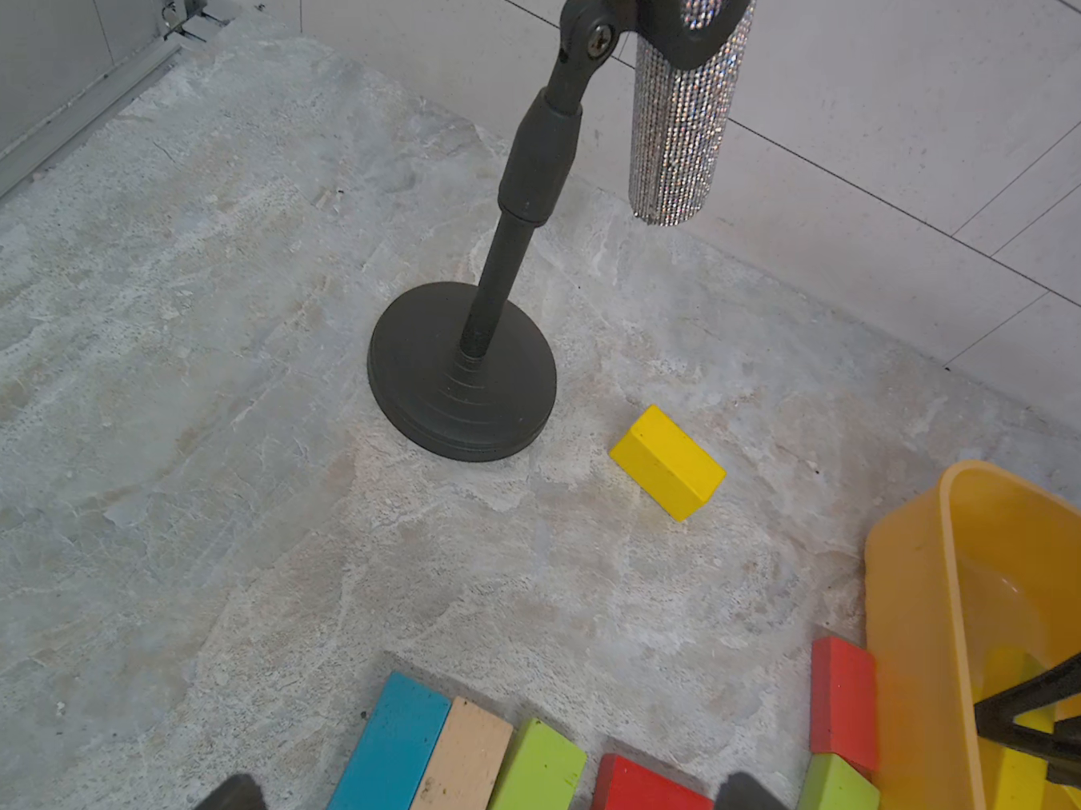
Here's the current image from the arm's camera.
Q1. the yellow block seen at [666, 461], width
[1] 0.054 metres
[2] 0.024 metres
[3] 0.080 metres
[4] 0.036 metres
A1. 4

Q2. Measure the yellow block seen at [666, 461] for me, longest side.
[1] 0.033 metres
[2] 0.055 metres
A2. 2

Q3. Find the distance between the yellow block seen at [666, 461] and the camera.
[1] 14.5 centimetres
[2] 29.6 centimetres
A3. 2

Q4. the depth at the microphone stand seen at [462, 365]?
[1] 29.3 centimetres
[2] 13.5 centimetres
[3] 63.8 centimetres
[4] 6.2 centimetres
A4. 1

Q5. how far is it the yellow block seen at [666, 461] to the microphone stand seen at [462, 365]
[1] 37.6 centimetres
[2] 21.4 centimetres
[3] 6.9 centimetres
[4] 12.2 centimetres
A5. 4

